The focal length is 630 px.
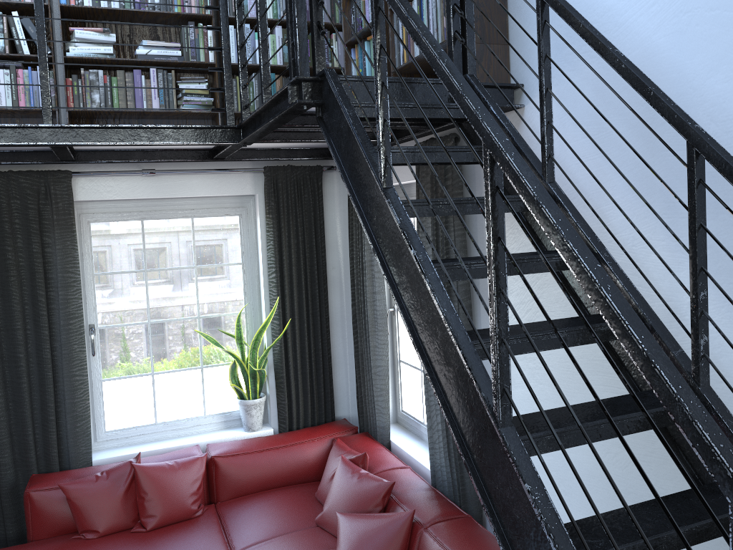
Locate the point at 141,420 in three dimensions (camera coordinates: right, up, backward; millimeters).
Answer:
(-1485, -1129, -4185)

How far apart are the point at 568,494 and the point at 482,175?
1381 mm

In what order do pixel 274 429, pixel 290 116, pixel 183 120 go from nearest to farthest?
pixel 290 116 → pixel 183 120 → pixel 274 429

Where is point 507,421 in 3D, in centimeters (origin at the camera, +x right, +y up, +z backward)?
(29, -36, -131)

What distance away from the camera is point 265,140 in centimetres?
333

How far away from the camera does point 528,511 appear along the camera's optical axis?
1.25 m

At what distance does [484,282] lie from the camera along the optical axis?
294 centimetres

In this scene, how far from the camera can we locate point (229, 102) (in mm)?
3271

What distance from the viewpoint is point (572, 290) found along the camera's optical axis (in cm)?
194

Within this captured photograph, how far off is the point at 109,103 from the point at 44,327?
1358 mm

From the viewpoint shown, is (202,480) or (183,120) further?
(183,120)

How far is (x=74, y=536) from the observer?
135 inches

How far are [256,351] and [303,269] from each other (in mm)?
623

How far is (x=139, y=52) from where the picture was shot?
3727 mm

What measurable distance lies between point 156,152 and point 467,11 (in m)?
2.30

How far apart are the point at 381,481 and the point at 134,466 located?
1386mm

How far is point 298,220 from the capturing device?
14.0 ft

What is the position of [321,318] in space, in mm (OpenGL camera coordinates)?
(-308, -473, -4362)

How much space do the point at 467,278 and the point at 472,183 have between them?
1327mm

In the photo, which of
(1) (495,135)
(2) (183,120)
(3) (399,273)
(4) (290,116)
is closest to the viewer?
(1) (495,135)

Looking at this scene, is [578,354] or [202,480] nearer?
[578,354]

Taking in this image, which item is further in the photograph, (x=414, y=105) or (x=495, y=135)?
(x=414, y=105)

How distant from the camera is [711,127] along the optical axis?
1.78 metres
